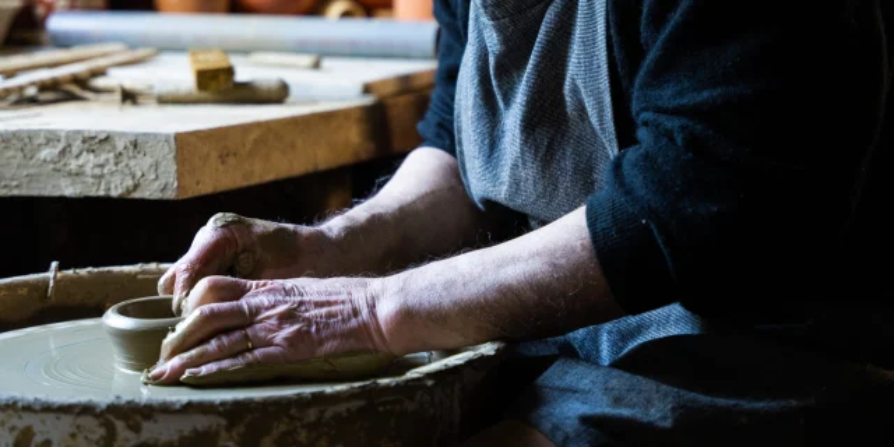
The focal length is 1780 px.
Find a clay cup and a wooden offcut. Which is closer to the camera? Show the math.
Clay cup: pixel (138, 331), depth ≈ 131.1 cm
Wooden offcut: pixel (285, 59), depth ≈ 236.0 cm
Compare the depths: 131.1 < 236.0
Answer: clay cup
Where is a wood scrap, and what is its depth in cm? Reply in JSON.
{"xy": [192, 94], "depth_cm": 195.2}
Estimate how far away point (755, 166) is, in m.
1.243
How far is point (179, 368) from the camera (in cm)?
126.2
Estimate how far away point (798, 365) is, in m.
1.287
